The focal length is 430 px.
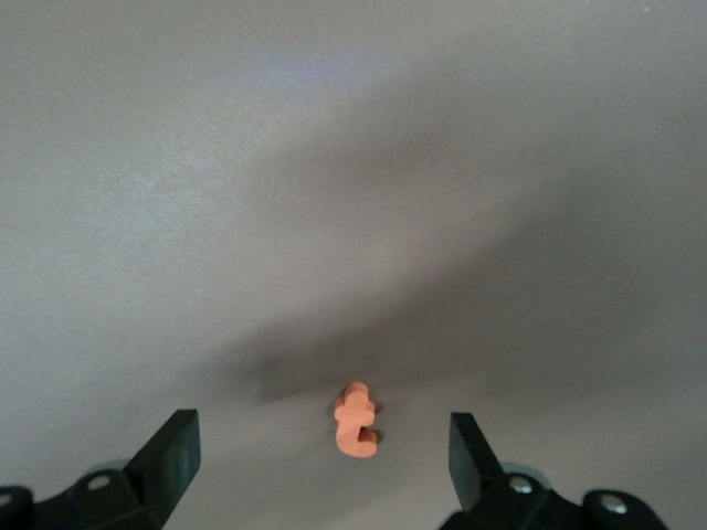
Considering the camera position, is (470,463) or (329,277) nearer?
(470,463)

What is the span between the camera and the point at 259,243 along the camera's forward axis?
16.5 centimetres

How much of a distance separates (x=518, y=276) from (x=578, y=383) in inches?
2.21

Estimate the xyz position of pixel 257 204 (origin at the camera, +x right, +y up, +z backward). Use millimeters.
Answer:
(-37, 23, -162)

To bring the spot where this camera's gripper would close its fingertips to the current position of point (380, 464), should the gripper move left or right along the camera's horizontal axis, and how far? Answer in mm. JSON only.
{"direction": "right", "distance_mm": 22}

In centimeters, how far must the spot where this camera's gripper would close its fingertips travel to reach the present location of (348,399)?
1.4

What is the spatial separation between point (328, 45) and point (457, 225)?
8.0cm

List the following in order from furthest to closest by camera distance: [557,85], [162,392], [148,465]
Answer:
[162,392], [557,85], [148,465]

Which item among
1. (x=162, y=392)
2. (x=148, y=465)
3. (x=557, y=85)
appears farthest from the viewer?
(x=162, y=392)

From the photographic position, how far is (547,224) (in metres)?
0.165

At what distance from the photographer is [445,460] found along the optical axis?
189mm

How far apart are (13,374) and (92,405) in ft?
0.111

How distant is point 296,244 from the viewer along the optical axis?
6.51 inches

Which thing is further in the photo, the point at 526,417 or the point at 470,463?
the point at 526,417

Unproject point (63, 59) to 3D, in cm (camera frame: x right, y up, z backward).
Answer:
(-10.3, 7.3, -14.9)

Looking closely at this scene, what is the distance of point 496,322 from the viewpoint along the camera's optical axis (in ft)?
0.571

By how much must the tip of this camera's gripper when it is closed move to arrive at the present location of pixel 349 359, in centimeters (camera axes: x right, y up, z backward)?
(0.8, 2.1, -1.3)

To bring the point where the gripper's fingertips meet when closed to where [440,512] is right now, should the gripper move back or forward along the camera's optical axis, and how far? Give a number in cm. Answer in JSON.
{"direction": "forward", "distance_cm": 3.2}

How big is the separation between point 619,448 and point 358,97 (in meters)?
0.187

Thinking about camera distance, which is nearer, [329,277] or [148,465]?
[148,465]

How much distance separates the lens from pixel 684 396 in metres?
0.183

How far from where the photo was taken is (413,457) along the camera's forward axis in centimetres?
18.8

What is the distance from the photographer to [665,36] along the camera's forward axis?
0.149 meters

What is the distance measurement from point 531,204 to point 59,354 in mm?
200

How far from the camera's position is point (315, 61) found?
15.0 cm

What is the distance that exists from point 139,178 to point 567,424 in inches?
7.99

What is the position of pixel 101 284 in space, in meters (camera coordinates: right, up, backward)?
(-0.101, -0.007, -0.168)
